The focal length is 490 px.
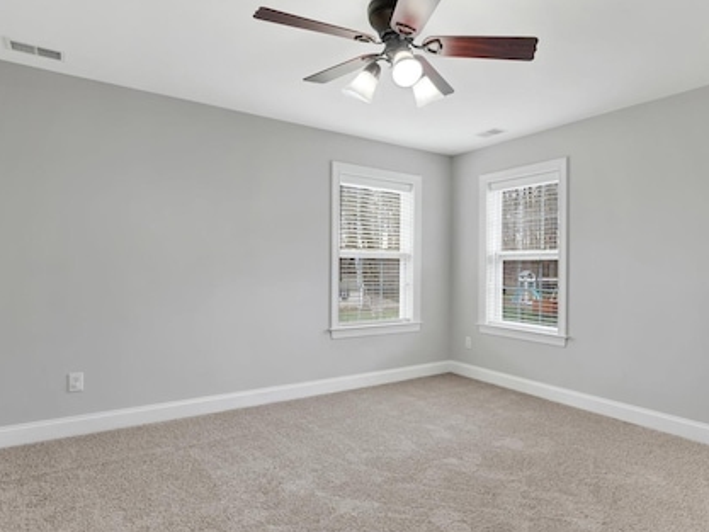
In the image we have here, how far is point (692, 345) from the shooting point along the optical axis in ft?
10.5

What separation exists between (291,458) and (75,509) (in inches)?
43.5

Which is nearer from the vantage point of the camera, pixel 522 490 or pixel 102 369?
pixel 522 490

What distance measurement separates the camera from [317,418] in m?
3.87

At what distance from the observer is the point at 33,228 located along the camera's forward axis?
350 cm

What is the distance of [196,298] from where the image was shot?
4031 mm

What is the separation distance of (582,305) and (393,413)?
1.82 m

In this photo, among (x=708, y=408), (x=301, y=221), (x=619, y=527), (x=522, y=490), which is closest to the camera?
(x=619, y=527)

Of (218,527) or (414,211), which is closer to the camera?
(218,527)

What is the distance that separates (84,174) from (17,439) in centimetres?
177

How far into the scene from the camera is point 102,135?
3.70 meters

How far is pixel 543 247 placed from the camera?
4414 mm

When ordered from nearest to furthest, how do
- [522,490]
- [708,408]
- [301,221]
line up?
[522,490]
[708,408]
[301,221]

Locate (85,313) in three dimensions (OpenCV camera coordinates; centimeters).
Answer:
(-182, 33, 365)

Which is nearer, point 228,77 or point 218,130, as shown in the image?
point 228,77

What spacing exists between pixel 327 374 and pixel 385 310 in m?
0.90

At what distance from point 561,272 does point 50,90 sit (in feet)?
13.3

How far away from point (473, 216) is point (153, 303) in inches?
122

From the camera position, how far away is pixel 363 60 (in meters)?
2.49

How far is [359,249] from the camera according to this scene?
488 centimetres

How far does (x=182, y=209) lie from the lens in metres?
3.98

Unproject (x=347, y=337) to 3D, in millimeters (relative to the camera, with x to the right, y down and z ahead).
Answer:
(-42, 676, 4735)

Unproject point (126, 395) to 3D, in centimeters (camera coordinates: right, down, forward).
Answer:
(-161, 93, 379)
